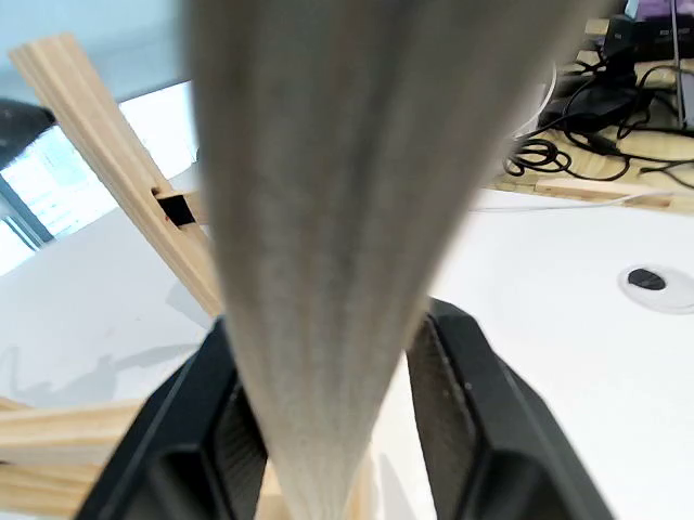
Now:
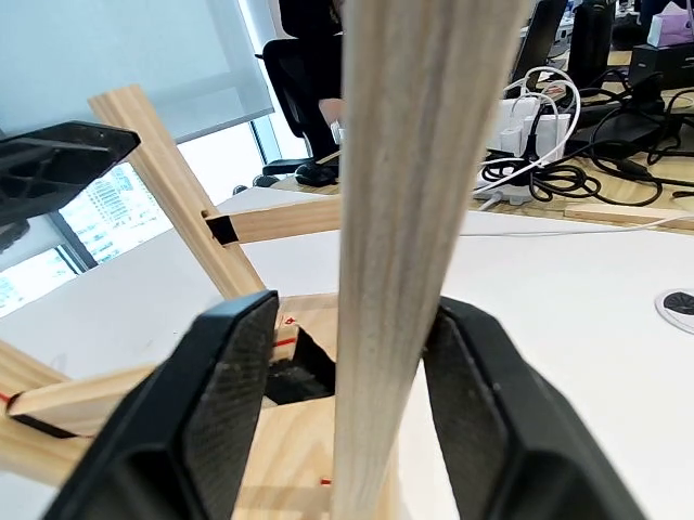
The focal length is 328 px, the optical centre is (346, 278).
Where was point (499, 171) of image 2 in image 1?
hidden
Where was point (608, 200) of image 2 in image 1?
[578, 175]
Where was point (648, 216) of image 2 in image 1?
[616, 191]
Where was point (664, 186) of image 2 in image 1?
[631, 162]
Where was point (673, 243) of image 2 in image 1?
[638, 219]
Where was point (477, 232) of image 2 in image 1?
hidden
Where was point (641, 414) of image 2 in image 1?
[600, 389]
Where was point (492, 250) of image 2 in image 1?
hidden
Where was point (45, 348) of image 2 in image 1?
out of view
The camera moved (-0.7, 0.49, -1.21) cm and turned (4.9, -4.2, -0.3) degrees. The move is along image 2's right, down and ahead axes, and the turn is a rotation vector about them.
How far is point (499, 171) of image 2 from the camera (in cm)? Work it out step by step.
Same point in image 1: hidden, so can't triangulate
Estimated depth ≈ 47.7 cm
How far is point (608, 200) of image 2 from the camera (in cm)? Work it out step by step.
Same point in image 1: (578, 175)
Lens distortion: small
Without the rotation = (578, 175) rotated by (-4.9, 4.2, 0.3) degrees = (610, 202)
Parallax in x = 610 - 608 = 2 px, too small to triangulate
Estimated depth ≈ 41.7 cm
